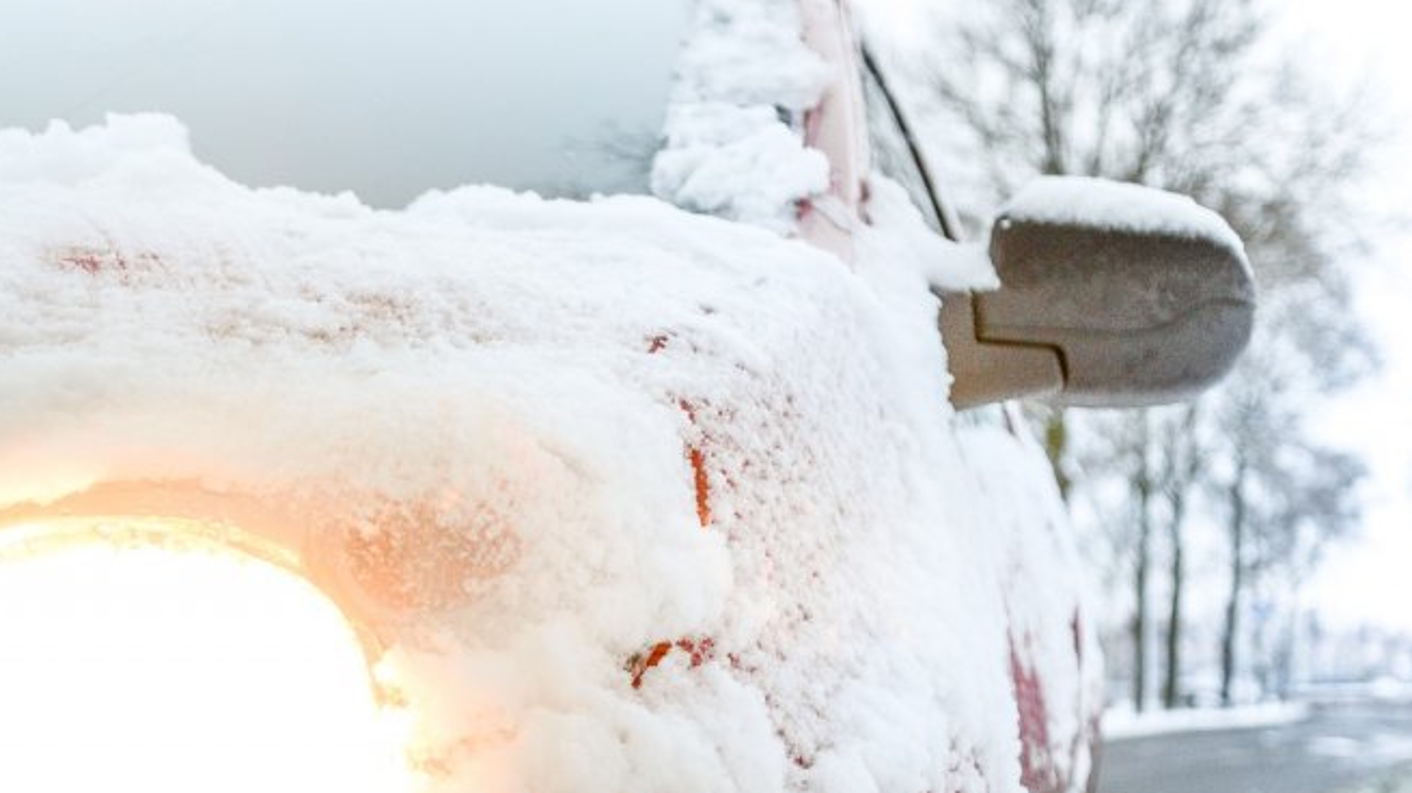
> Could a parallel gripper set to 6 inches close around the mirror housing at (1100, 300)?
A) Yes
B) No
B
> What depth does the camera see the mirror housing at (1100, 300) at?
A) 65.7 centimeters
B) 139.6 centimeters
B
